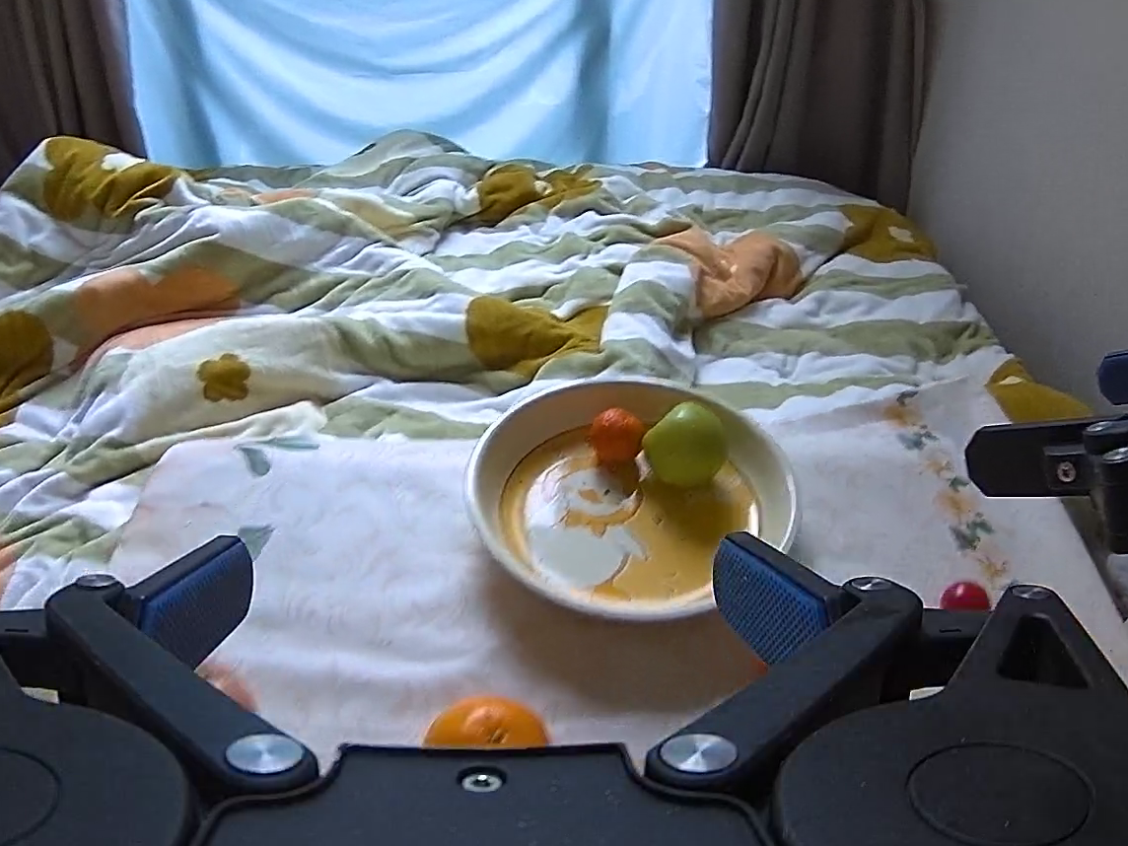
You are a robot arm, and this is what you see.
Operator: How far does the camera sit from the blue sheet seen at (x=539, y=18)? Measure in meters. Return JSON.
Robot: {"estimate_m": 1.415}
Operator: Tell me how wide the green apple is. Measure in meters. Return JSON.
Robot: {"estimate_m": 0.051}
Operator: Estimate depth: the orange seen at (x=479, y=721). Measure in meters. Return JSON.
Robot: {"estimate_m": 0.284}
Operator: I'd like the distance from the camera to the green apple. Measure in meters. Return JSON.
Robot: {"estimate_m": 0.421}
